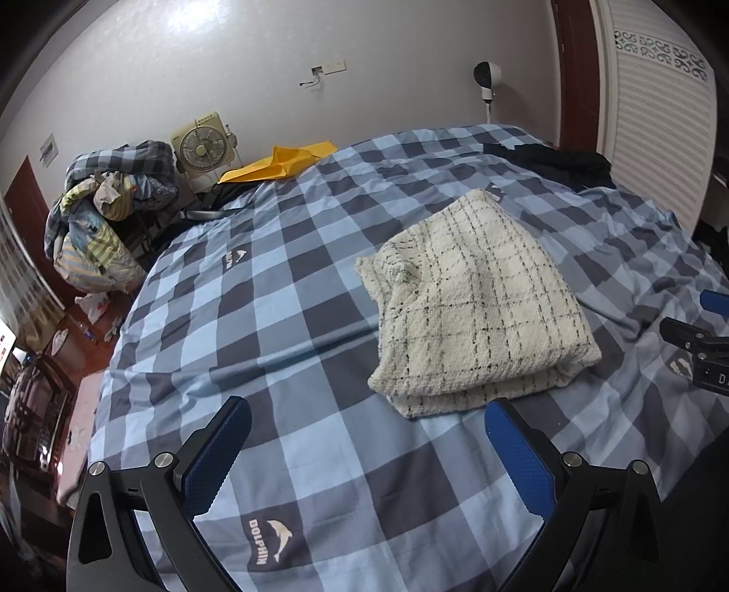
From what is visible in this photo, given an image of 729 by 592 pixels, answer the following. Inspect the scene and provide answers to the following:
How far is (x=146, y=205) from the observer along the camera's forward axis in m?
1.004

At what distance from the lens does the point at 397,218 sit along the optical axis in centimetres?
49.7

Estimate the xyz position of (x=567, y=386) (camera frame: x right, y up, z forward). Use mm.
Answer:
(208, -75, 236)

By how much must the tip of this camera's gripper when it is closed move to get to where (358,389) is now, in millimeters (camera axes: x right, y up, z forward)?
(-11, -41, 153)

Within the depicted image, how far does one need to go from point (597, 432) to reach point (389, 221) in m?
0.461

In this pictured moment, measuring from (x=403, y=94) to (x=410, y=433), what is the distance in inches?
81.24

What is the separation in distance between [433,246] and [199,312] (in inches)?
15.72

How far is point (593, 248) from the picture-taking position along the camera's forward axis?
0.366 meters

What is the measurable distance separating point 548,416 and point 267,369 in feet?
1.043

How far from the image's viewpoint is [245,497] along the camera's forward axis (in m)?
0.217

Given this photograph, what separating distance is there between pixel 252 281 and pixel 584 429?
51.2 cm

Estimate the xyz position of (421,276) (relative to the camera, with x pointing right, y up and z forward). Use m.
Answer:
(0.057, 0.043, 0.301)

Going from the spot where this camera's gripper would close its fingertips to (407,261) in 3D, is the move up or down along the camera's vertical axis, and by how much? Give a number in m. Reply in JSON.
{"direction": "up", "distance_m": 0.094}

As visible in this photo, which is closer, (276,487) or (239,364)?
(276,487)

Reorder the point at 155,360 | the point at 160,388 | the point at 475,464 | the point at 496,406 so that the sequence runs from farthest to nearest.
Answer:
the point at 155,360 > the point at 160,388 > the point at 475,464 > the point at 496,406

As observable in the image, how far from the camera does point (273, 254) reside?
498mm

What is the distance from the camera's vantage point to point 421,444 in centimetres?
23.5

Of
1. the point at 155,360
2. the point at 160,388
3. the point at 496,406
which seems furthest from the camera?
the point at 155,360

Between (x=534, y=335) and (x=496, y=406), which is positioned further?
(x=534, y=335)

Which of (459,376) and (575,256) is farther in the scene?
(575,256)

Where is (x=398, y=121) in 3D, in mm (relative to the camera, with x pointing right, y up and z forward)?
(203, 1366, 1629)

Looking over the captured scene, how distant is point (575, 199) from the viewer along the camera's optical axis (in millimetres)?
479

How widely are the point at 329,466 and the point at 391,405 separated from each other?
0.086 m

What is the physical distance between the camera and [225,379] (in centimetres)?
30.9

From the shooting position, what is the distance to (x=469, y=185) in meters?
0.564

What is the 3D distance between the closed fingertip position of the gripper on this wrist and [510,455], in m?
0.071

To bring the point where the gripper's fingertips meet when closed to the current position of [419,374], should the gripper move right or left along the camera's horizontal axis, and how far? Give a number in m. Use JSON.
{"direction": "right", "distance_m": 0.041}
